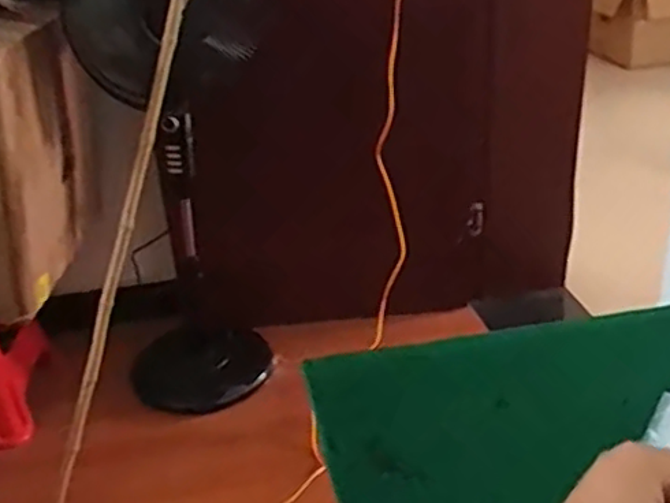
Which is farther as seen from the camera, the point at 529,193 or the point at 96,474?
the point at 529,193

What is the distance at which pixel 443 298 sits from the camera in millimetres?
2080

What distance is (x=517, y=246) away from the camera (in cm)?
205.8

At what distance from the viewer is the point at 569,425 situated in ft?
2.098

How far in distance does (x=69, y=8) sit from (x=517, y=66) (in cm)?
101.9

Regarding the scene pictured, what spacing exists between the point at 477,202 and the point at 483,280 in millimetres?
229

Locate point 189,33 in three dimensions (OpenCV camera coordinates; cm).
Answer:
(-27.1, -40.4, 142.1)

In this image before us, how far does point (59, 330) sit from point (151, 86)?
805mm

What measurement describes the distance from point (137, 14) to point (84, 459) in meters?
0.958

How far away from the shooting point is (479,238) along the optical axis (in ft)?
6.671

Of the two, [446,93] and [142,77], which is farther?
[446,93]

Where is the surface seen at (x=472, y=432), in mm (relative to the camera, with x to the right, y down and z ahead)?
(113, 150, 639)

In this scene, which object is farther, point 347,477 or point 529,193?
point 529,193

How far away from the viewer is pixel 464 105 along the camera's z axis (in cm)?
183.9

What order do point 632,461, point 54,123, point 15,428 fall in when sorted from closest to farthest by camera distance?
point 632,461, point 54,123, point 15,428

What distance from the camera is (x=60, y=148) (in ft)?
5.162

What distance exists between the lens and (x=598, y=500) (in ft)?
1.467

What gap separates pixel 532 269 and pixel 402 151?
52.6 cm

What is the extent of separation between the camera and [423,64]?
174.3cm

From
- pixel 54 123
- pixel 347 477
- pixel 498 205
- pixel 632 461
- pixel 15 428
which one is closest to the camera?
pixel 632 461

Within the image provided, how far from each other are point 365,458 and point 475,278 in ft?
4.944

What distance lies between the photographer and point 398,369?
27.05 inches

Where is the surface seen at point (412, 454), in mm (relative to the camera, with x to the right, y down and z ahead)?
(62, 164, 622)
